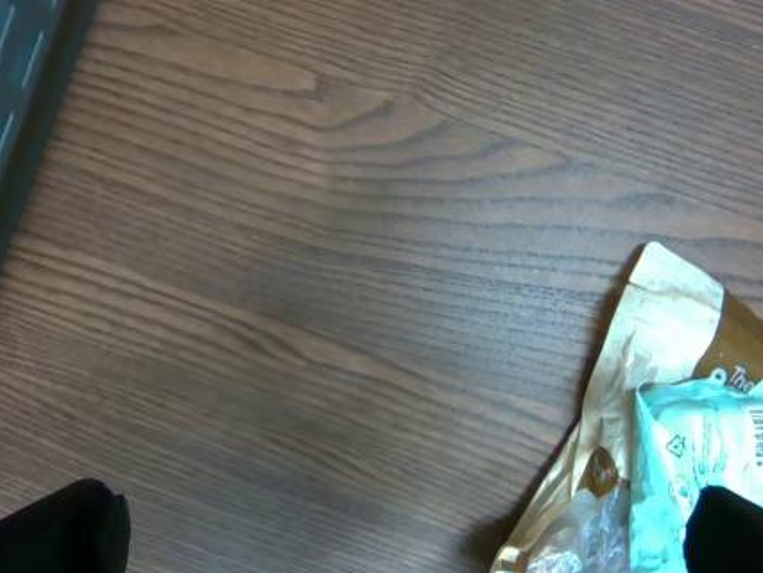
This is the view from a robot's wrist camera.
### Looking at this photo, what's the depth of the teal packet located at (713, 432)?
Roughly 23.8 cm from the viewpoint.

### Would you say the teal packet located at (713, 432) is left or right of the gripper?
My answer: right.

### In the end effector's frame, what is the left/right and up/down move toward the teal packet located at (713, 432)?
You'd move 13.1 cm to the right and 7.8 cm down.

